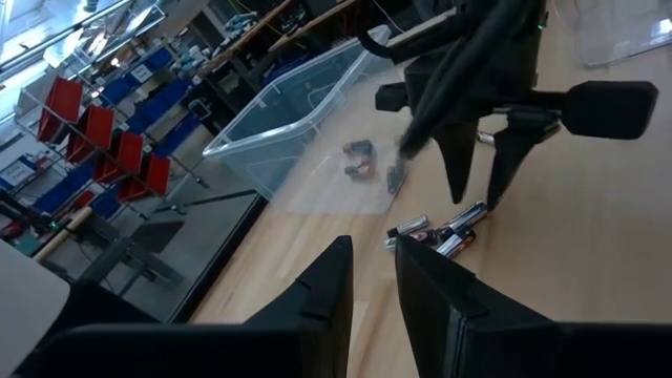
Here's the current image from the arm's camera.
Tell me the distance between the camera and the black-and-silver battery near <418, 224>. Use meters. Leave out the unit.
0.341

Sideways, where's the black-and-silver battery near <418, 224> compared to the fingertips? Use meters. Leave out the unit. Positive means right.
0.069

